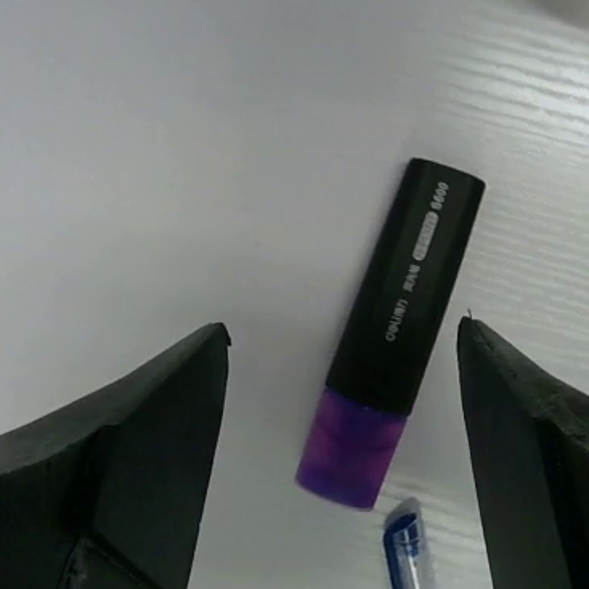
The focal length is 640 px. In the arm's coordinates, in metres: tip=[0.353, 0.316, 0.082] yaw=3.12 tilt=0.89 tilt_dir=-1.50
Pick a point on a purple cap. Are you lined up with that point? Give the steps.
Purple cap: at (353, 450)
Going straight down, the gripper lands at: (359, 322)
Gap right in the picture ≈ -0.002 m
Gap up in the picture ≈ -0.038 m
Picture right, in the arm's axes = (cos(yaw), sin(yaw)) = (cos(3.12), sin(3.12)) = (-1.000, 0.022)
Picture up, in the arm's axes = (-sin(yaw), cos(yaw)) = (-0.022, -1.000)
Move = gap right · picture right + gap up · picture up = -0.002 · (-1.000, 0.022) + (-0.038) · (-0.022, -1.000) = (0.003, 0.038) m
Goal = tip + move = (0.353, 0.316) + (0.003, 0.038) = (0.356, 0.354) m
Length of the move = √(0.003² + 0.038²) = 0.038 m
Lined up (within 0.02 m)? 0.038 ≥ 0.02, so no
